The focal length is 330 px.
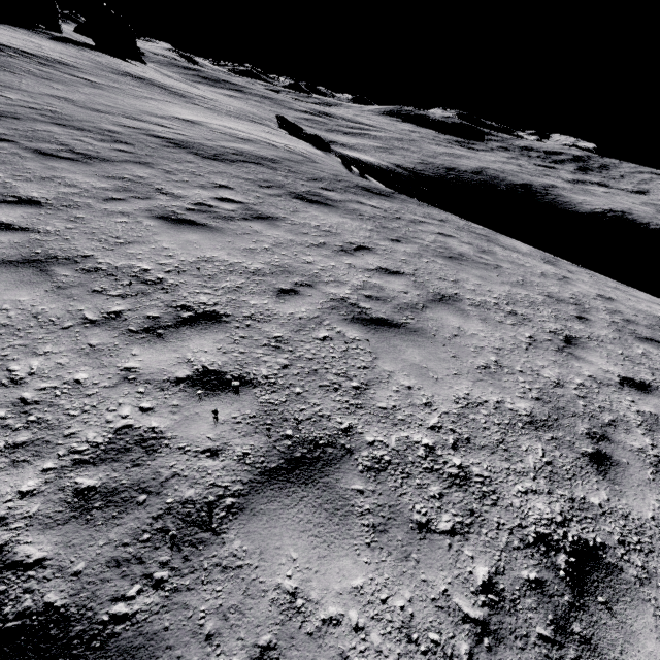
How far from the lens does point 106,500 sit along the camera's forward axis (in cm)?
211

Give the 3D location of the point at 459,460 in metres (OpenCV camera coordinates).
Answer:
(1.17, 1.18, 2.99)

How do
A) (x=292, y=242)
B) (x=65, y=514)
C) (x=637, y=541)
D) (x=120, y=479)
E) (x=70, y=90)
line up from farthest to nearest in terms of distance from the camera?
(x=70, y=90)
(x=292, y=242)
(x=637, y=541)
(x=120, y=479)
(x=65, y=514)

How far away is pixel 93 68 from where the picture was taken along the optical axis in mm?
23234

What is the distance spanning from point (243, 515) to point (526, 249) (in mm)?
12087

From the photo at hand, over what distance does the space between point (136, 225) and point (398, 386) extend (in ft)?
16.3

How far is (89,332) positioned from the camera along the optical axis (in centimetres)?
327

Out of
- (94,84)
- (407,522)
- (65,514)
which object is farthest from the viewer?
(94,84)

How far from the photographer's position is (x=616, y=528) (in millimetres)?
2766

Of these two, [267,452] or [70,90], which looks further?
[70,90]

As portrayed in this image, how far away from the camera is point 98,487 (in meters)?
2.16

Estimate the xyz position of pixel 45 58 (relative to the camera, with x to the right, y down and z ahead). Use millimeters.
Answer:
(-17959, -17176, 20859)

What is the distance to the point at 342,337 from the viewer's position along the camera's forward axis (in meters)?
4.15

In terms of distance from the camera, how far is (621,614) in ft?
7.32

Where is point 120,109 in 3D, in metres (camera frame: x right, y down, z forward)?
(-9.10, -9.55, 14.31)

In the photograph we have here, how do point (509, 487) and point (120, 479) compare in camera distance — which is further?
point (509, 487)

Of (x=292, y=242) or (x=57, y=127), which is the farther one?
(x=57, y=127)

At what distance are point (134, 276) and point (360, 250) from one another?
4.20 m

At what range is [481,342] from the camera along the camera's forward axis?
15.8 feet

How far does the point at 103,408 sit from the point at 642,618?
4167mm

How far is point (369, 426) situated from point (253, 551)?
4.63ft

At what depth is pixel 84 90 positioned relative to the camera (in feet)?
53.1

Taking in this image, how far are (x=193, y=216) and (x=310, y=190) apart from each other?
15.8ft
